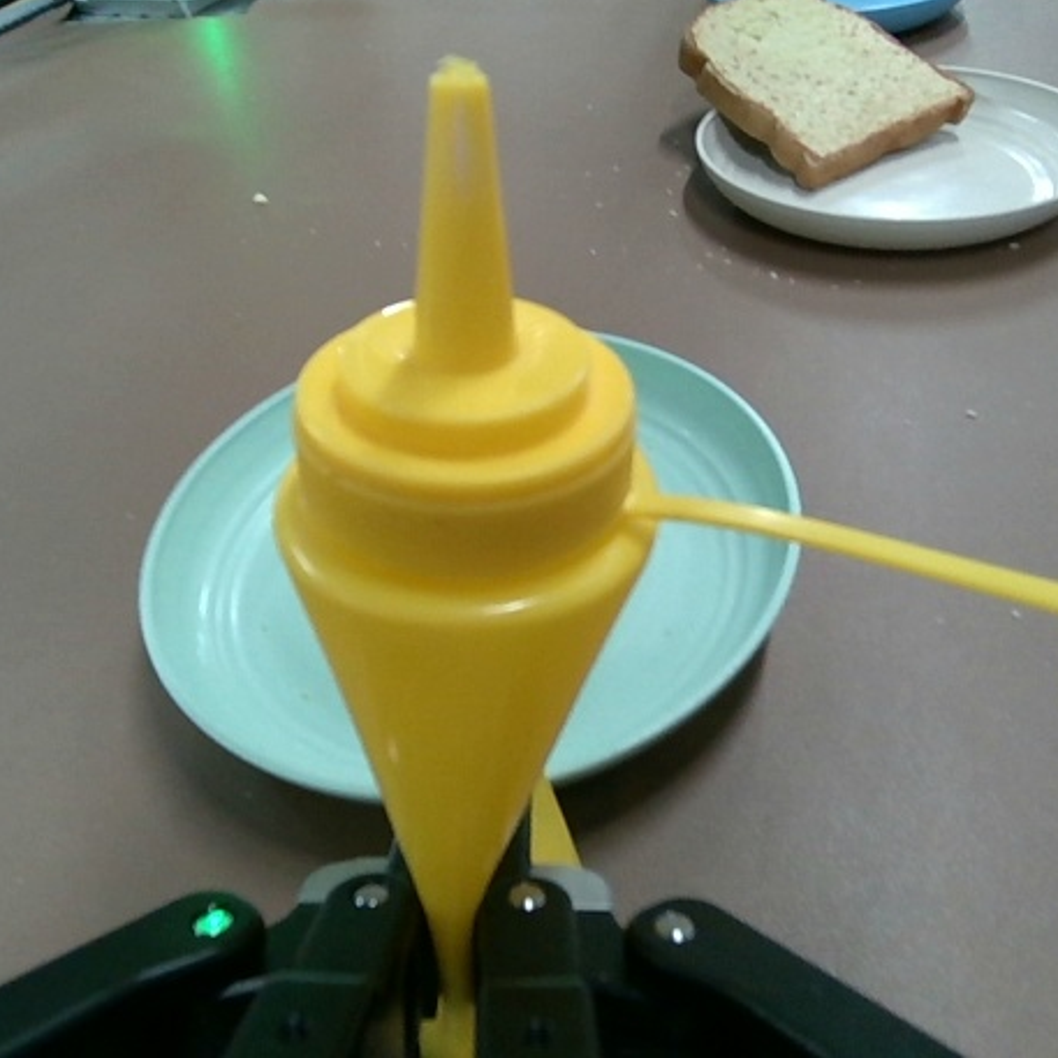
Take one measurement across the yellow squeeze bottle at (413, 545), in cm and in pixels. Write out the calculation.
Real size ≈ 4.2 cm
Opposite edges: (277, 497), (613, 616)
Apparent size = √((613 - 277)² + (616 - 497)²) = 356 px
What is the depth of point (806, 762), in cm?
22.8
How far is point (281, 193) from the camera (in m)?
0.533
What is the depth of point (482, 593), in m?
0.099
